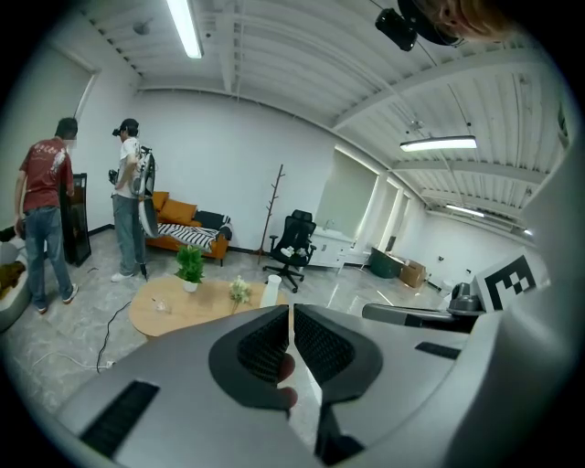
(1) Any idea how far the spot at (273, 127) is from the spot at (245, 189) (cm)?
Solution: 123 cm
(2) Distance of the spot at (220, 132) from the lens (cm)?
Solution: 185 cm
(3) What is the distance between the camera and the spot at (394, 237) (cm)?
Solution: 394 cm
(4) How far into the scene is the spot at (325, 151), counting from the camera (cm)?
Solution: 245 cm
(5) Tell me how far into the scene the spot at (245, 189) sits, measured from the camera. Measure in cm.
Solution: 226 cm
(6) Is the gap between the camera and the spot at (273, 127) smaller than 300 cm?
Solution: Yes
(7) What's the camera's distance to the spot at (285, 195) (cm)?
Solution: 249 cm
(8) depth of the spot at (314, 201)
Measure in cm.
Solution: 269 cm
